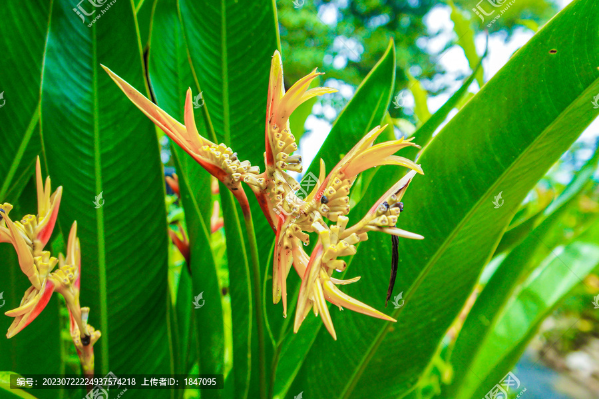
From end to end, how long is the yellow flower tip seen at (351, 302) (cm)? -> 3.6cm
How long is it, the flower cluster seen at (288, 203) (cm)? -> 18.6cm
